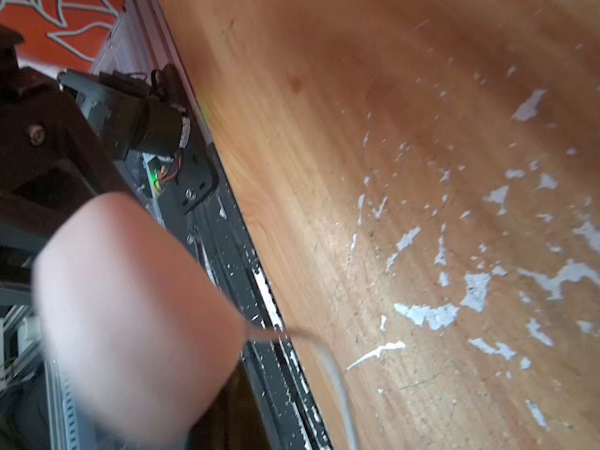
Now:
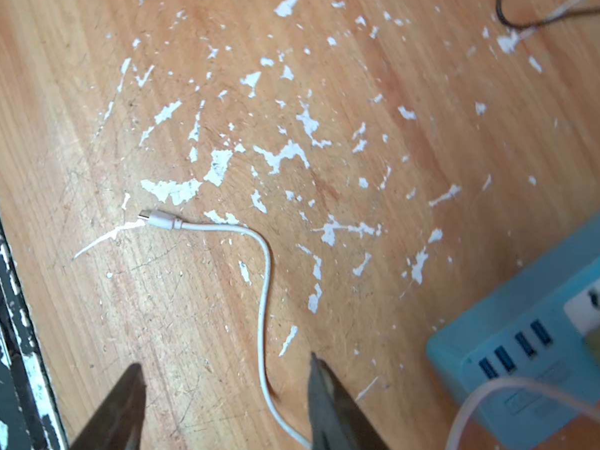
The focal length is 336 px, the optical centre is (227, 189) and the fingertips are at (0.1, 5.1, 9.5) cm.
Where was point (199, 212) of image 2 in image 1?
[463, 339]
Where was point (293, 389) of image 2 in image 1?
out of view
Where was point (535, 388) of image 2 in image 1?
out of view
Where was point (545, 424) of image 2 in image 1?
out of view
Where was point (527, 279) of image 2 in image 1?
out of view
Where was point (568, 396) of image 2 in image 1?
out of view
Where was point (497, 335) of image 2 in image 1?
out of view
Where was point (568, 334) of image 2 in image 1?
out of view
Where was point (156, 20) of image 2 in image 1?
[381, 156]
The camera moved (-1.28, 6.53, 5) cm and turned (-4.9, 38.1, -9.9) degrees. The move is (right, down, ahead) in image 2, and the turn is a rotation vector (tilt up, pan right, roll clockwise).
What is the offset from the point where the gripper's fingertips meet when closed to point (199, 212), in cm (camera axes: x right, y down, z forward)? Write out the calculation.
In image 1: (463, 339)
Lens distortion: small, but non-square pixels can throw off triangulation
Estimated depth ≈ 21.5 cm
Right of the camera = (x - centre x) * depth / focal length = (199 - 227) * 21.5 / 336 = -1.8 cm
Down from the camera = (y - centre y) * depth / focal length = (212 - 189) * 21.5 / 336 = 1.5 cm
Offset = (right, down, depth) - fingertips = (-1.8, 1.5, 21.5) - (0.1, 5.1, 9.5) = (-1.9, -3.6, 12.0) cm
Between the fingers? no
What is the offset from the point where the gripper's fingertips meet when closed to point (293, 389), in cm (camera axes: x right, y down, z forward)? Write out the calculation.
In image 1: out of view, so can't triangulate
Estimated depth ≈ 20.0 cm
Right of the camera ≈ 3.9 cm
Down from the camera ≈ 11.2 cm
Offset = (right, down, depth) - fingertips = (3.9, 11.2, 20.0) - (0.1, 5.1, 9.5) = (3.8, 6.1, 10.5) cm
Between the fingers? no
